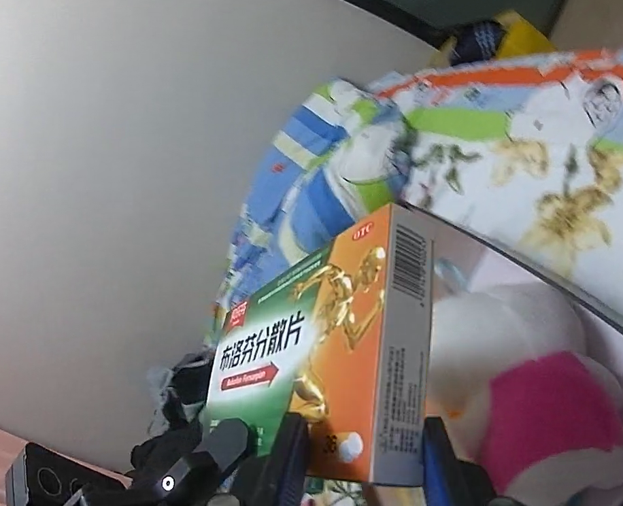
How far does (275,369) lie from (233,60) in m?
1.395

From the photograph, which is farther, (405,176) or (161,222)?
(161,222)

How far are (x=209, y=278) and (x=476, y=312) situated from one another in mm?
1314

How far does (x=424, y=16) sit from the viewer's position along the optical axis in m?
1.426

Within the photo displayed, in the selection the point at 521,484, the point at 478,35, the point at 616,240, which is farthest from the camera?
the point at 478,35

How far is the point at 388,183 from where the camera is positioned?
71.4cm

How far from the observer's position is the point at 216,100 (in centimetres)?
133.8

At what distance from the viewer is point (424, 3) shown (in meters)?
1.414

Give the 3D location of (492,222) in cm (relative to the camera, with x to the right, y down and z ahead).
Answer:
(20.2, -4.0, 44.2)

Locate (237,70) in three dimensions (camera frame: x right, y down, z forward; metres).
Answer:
(-0.265, -0.634, 1.331)

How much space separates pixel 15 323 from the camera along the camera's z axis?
136.8 centimetres

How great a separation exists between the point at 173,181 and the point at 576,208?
128.1 cm

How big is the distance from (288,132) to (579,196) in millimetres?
1086

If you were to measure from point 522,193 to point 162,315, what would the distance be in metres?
1.355

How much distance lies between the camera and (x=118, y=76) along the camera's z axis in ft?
4.079

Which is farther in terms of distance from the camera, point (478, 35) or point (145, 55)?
point (145, 55)

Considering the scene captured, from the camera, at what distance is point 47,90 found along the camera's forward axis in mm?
1186

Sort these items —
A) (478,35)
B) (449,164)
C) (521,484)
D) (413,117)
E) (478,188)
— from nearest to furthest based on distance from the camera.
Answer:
(521,484), (478,188), (449,164), (413,117), (478,35)

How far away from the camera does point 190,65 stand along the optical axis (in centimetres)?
129.2

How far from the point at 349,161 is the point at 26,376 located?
161.6 centimetres

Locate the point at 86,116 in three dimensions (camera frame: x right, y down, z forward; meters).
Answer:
(-0.785, -0.497, 1.246)

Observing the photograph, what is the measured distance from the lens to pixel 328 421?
11.2 centimetres

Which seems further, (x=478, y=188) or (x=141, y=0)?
(x=141, y=0)
